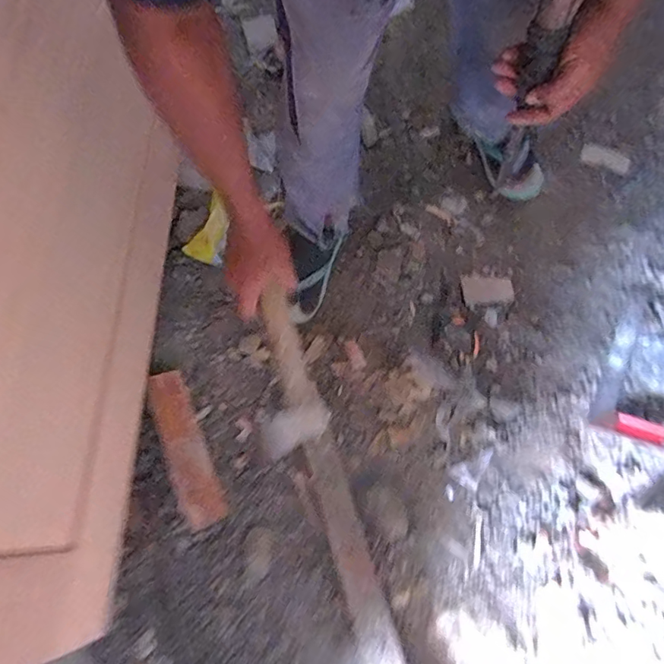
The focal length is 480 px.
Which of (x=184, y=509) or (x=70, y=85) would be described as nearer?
(x=70, y=85)

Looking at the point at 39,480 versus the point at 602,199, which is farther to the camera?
the point at 602,199

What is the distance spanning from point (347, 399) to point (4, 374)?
1.872 ft

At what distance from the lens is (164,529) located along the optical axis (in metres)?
0.822

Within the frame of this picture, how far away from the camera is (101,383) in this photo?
69.1 centimetres

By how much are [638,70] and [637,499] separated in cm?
94.5

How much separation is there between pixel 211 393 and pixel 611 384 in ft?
2.449

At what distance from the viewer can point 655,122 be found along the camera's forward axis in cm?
108.6

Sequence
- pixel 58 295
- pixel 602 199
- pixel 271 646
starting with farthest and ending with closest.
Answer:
1. pixel 602 199
2. pixel 271 646
3. pixel 58 295

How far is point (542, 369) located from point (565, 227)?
0.338 metres

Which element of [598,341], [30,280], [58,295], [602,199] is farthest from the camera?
[602,199]

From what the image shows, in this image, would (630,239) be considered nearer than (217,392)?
No

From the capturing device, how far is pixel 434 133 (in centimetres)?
108.3

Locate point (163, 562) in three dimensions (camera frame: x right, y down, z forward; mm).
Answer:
(-282, 387, 806)

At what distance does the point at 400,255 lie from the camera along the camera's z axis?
3.365 feet

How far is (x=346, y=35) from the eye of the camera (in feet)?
1.709

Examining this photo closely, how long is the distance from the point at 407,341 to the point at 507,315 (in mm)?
214

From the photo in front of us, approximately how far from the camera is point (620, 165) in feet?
3.518

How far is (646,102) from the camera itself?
43.02 inches

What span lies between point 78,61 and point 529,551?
3.404ft

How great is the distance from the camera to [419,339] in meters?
0.968

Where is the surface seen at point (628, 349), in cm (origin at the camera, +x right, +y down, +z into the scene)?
(56.6, 3.3, 91.7)

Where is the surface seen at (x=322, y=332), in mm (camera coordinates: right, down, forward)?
(-19, 1, 975)
